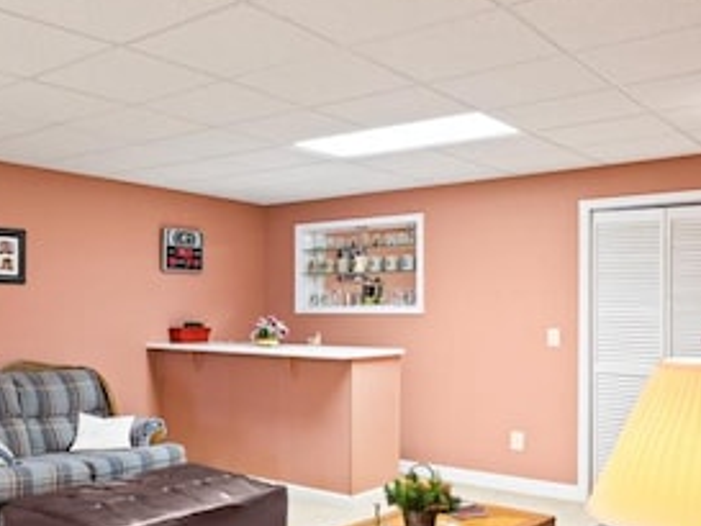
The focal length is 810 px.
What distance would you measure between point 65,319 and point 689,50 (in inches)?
165

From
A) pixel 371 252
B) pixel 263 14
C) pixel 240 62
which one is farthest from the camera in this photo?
pixel 371 252

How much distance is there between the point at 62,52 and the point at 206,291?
406 cm

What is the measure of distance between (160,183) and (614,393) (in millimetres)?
3668

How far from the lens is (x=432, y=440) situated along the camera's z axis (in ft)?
22.1

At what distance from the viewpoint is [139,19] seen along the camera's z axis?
2.87 metres

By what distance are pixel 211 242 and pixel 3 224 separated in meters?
2.19

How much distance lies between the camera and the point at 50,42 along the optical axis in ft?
10.00

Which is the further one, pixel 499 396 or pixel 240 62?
pixel 499 396

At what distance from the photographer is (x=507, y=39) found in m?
3.34

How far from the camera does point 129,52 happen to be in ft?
10.6

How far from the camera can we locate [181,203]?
22.4ft

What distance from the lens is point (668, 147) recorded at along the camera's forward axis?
18.2 feet

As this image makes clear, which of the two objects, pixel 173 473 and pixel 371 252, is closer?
pixel 173 473

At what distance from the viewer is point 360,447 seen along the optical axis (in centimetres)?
563

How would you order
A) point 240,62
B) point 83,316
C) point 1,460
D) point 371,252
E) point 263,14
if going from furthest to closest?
point 371,252 > point 83,316 > point 1,460 > point 240,62 > point 263,14

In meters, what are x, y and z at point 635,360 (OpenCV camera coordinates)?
(1.88, 0.68, 5.97)

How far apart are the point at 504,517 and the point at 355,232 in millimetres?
3952

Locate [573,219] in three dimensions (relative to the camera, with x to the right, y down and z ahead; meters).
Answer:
(1.53, -0.29, 6.25)

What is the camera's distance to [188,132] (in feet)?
15.2

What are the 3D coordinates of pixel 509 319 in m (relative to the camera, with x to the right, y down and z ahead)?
(1.15, 0.44, 6.47)

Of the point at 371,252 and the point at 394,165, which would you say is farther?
the point at 371,252

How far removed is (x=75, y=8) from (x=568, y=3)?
66.0 inches
